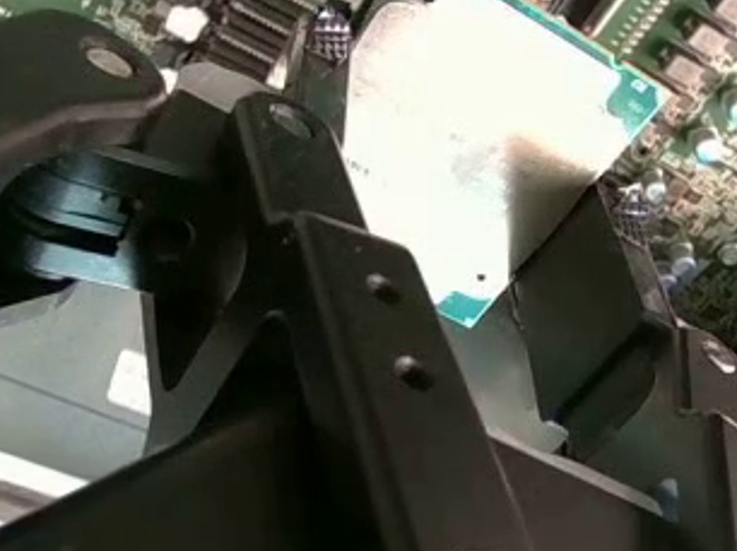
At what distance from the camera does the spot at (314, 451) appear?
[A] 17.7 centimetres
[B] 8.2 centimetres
B
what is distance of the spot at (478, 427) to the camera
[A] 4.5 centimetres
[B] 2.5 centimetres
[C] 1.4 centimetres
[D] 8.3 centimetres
D
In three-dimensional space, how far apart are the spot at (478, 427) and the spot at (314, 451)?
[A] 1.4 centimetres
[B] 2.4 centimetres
A
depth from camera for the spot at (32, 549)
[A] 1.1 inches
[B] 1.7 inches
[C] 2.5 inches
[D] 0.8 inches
C
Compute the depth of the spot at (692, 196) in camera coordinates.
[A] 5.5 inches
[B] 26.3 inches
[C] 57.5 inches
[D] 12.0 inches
D
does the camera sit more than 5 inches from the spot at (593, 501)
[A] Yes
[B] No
B
